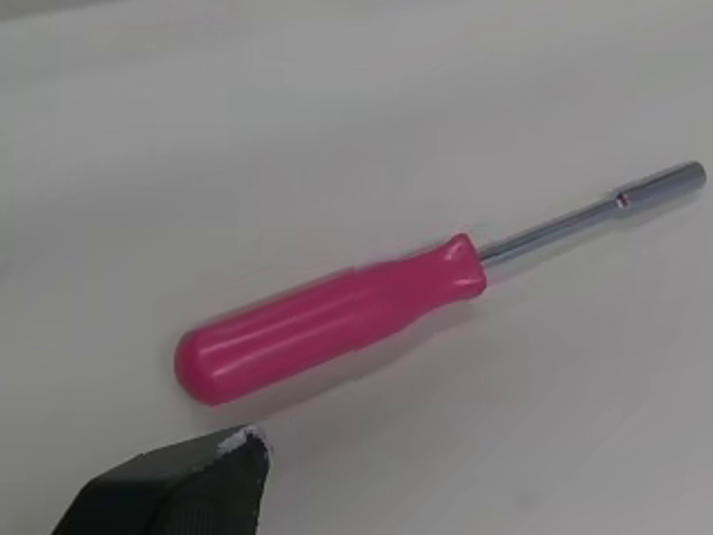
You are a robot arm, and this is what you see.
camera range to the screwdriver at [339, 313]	0.22 m
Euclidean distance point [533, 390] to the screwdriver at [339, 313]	0.06 m
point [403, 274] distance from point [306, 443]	0.05 m
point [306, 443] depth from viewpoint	0.23 m
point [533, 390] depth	0.25 m
